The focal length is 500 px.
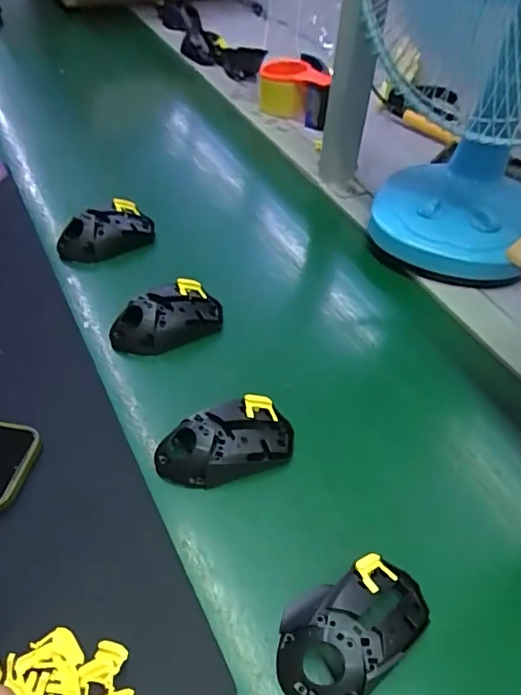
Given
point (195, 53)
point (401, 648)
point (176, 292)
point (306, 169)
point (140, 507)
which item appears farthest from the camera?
point (195, 53)

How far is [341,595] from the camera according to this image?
304 mm

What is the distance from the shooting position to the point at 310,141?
874 millimetres

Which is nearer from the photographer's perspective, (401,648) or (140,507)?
(401,648)

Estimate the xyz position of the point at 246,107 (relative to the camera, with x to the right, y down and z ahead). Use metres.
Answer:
(-0.027, -0.359, 0.958)

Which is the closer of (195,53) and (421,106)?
(421,106)

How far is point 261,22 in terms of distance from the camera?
1.279 meters

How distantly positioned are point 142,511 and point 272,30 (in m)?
1.131

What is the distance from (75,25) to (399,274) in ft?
3.563

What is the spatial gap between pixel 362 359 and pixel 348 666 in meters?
0.466

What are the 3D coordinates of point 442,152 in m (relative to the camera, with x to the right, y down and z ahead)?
(0.261, -0.256, 0.858)

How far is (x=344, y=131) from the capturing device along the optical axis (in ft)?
2.852

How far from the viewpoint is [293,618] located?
309mm

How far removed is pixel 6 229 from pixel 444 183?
1.744 ft

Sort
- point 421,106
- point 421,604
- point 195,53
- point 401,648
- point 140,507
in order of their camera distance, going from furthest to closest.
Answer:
point 195,53, point 421,106, point 140,507, point 421,604, point 401,648

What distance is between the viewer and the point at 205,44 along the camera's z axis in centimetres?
105.3

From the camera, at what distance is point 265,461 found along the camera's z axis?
401 mm

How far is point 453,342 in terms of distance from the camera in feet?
1.909

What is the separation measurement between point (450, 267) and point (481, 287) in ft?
0.140

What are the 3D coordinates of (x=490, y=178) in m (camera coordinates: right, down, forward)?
(0.278, -0.184, 0.714)

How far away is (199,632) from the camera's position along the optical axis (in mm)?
299

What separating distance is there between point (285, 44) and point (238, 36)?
20.4cm

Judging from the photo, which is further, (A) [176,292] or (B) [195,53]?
(B) [195,53]
